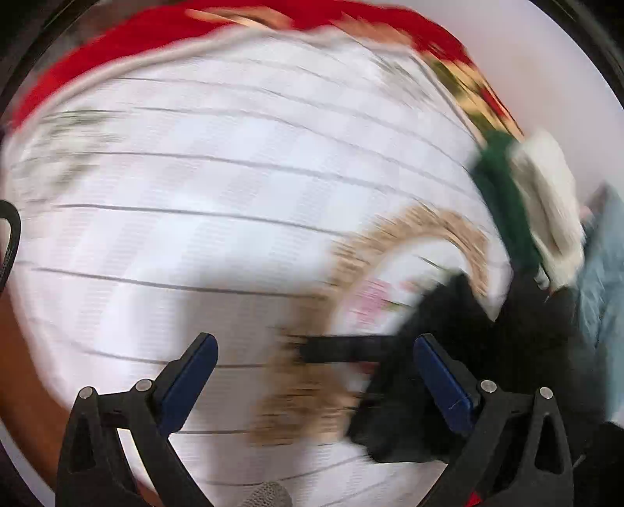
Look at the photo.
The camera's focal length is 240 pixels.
Where along the depth axis is the spot at pixel (341, 177), counting from the camera? Answer: 21.8 cm.
depth from camera for the white quilted bedspread at (218, 203) Answer: 18.2 cm.
If I'm looking through this camera, how far away is the spot at pixel (244, 95)? Answer: 20.1 cm.
The white quilted bedspread at (218, 203) from the spot at pixel (321, 274), distance? Answer: 10.5 cm.
Find the distance between the spot at pixel (465, 120) and the camera. Answer: 32.6 cm.
Range to the spot at pixel (467, 95)? Answer: 37.1 cm.
Need the farther of the spot at pixel (321, 274) and the spot at pixel (428, 222) from the camera. Answer: The spot at pixel (428, 222).
